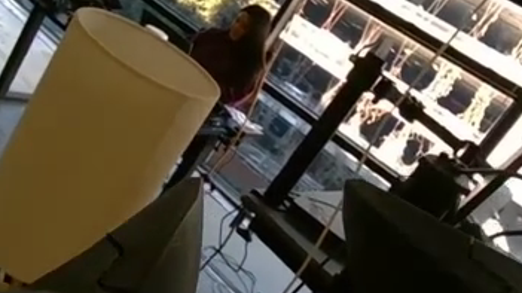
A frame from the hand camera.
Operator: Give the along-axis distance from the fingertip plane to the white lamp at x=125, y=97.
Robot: 28.6 centimetres
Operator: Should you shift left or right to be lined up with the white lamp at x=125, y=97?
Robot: Left
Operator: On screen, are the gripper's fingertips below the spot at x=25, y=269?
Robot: No
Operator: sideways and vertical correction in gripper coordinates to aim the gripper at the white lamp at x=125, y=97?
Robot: 9.6 centimetres to the left, 6.8 centimetres down
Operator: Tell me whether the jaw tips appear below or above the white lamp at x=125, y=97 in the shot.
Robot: Below
